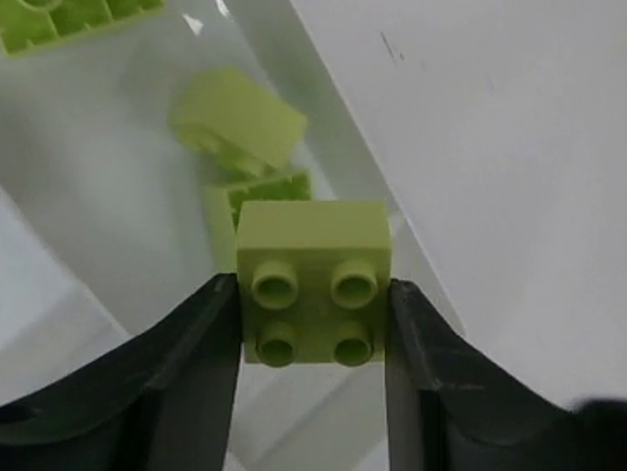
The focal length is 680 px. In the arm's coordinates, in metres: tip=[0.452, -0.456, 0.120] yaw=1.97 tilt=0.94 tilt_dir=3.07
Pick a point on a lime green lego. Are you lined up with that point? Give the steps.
Lime green lego: at (311, 286)
Going straight down, the gripper lands at: (304, 293)
Gap right in the picture ≈ -0.004 m
Gap up in the picture ≈ 0.004 m
Picture right, in the arm's axes = (cos(yaw), sin(yaw)) = (cos(1.97), sin(1.97)) = (-0.389, 0.921)
Picture up, in the arm's axes = (-sin(yaw), cos(yaw)) = (-0.921, -0.389)
Move = gap right × picture right + gap up × picture up = -0.004 × (-0.389, 0.921) + 0.004 × (-0.921, -0.389) = (-0.002, -0.005) m
Target = tip + move = (0.452, -0.456) + (-0.002, -0.005) = (0.450, -0.461) m
Distance to move = √((-0.002)² + (-0.005)²) = 0.005 m
Lined up (within 0.02 m)? 0.005 < 0.02, so yes
